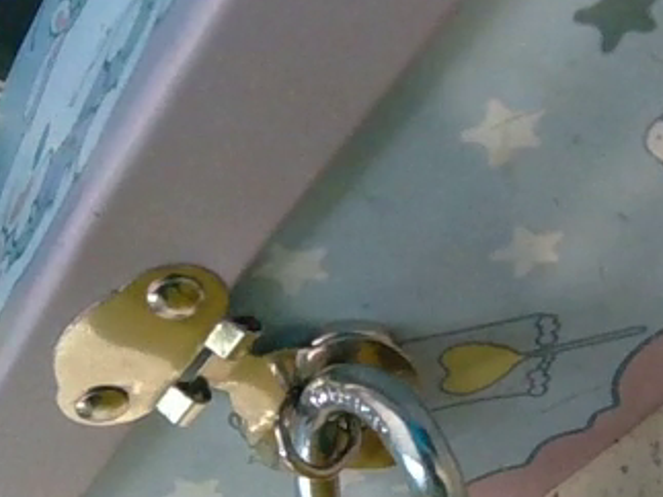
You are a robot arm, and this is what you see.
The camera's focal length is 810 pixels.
[request] Need depth of the small brass clasp at (148, 343) from the camera. (in m)
[reply] Estimated at 0.086 metres.
[request] Need depth of pixel (442, 465) from the camera. (in m)
[reply] Estimated at 0.084 metres.
[request] Need depth of pixel (399, 343) from the camera. (in m)
[reply] Estimated at 0.096 metres.
[request] Need depth of pixel (645, 56) from the camera. (in m)
[reply] Estimated at 0.072 metres.
